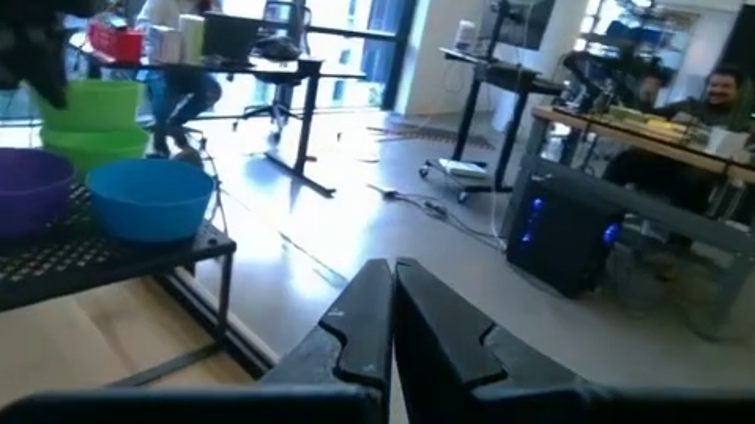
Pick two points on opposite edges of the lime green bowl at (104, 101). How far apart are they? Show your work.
True size: about 5.7 cm
Edge pixels: (87, 81), (87, 131)
Apparent size = 131 - 81 = 50 px
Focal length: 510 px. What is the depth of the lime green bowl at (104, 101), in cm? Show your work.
Depth = focal length * true size / apparent size = 510 * 5.7 / 50 = 58.1 cm
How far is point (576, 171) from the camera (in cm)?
270.1
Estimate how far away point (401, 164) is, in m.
4.056
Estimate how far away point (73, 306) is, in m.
0.579
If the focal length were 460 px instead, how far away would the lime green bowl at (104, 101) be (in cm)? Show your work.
Depth = focal length * true size / apparent size = 460 * 5.7 / 50 = 52.4 cm
